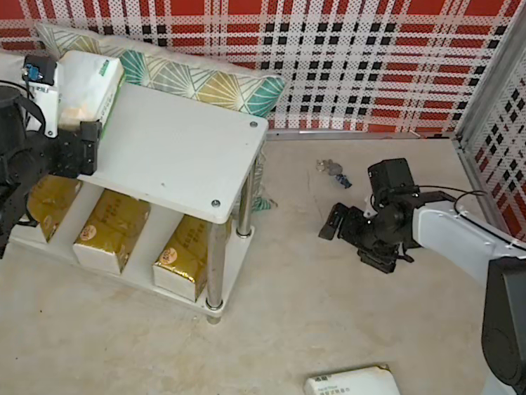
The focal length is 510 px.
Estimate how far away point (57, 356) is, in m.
0.901
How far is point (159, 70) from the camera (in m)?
0.827
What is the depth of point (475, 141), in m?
1.246
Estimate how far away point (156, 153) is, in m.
0.731
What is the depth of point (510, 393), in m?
0.533
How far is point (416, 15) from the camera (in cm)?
104.8
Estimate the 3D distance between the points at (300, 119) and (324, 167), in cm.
16.7
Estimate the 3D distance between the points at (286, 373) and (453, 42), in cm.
76.4
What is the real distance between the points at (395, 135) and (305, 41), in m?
0.350
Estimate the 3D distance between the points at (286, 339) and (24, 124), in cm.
60.6
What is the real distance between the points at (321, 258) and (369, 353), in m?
0.202
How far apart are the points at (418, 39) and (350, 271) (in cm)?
51.3
